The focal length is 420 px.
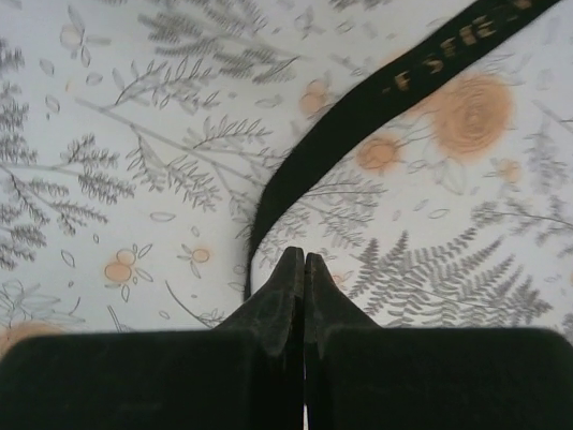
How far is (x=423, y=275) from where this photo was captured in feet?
0.848

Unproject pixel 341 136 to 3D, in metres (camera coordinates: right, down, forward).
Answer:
(0.028, -0.040, 0.212)

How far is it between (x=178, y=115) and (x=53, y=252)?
0.306ft

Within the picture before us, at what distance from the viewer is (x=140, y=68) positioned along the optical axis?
18.4cm

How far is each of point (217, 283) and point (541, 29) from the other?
21.8cm

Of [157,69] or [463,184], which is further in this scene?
[463,184]

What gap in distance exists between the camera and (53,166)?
0.194m

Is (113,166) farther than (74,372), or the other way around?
(113,166)

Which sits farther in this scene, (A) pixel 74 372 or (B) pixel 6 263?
(B) pixel 6 263

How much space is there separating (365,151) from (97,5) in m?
0.139

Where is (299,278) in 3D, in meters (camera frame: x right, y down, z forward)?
(0.004, 0.018, 0.118)

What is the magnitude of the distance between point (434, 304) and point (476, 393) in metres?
0.257

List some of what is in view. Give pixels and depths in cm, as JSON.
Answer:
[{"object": "lettered ribbon", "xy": [434, 55], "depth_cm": 20.4}]

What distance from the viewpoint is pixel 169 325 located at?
238 millimetres

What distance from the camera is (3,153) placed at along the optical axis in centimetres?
18.9

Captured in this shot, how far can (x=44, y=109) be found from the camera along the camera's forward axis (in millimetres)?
184

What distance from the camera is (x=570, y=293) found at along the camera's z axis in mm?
290

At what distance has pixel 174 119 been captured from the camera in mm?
196
